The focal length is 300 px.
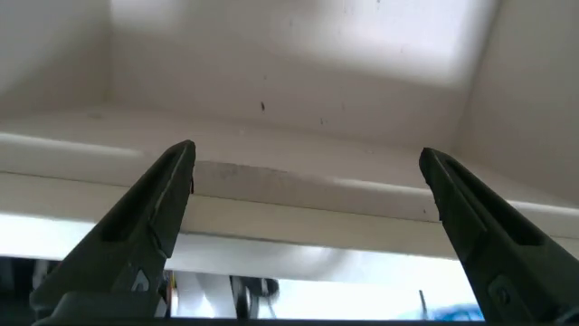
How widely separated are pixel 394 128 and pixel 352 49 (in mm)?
92

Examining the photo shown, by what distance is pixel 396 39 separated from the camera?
0.29 meters

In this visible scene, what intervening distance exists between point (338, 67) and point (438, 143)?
0.14 m

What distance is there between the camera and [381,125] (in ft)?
1.01

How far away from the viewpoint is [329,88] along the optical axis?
0.30 metres

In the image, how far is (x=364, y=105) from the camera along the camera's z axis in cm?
30.3

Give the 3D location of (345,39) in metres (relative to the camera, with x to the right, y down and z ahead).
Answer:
(0.055, -0.118, 0.285)

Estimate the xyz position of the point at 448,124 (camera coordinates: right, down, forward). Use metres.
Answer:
(0.169, -0.039, 0.312)

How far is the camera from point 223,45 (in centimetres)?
27.7

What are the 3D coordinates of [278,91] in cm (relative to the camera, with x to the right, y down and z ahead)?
(-1.1, -6.9, 29.2)

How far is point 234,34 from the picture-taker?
276 mm

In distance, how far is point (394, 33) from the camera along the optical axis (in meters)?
0.29

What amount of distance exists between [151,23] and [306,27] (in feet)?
0.46

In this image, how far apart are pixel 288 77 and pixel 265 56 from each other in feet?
0.10

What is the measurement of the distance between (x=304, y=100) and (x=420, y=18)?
0.450 feet

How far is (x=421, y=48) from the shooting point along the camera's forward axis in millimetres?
293

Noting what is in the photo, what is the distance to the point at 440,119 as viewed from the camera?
312 mm

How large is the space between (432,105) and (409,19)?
0.294 feet
